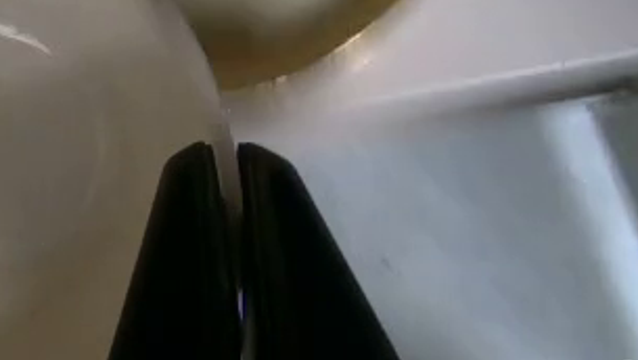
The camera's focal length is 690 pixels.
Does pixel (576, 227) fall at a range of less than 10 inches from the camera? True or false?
False.

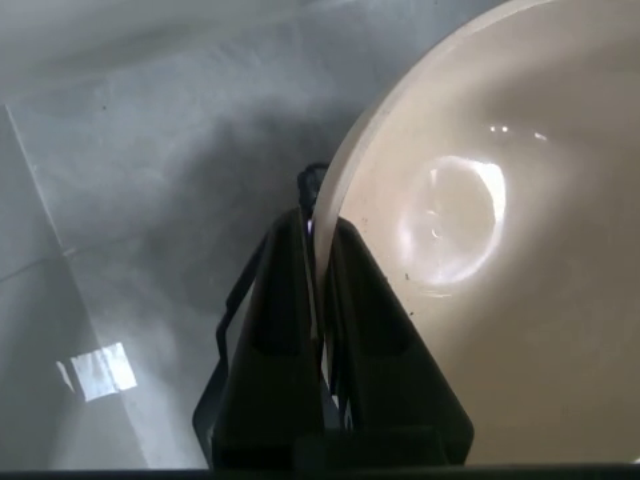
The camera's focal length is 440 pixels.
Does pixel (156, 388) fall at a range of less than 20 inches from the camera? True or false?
False.

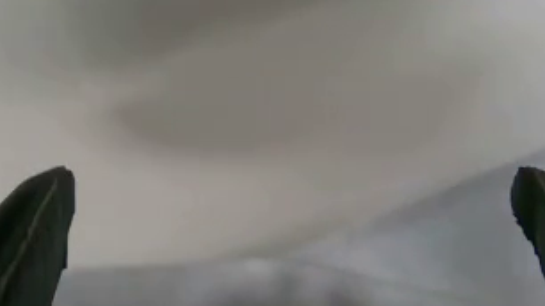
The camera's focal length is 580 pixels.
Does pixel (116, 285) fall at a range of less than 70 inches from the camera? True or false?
True.

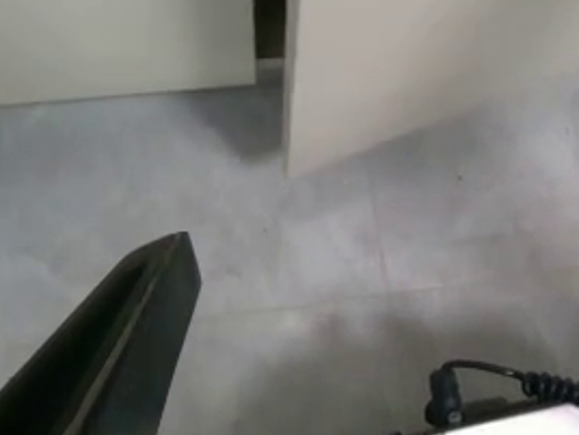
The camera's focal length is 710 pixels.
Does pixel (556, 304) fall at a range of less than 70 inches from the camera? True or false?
True.

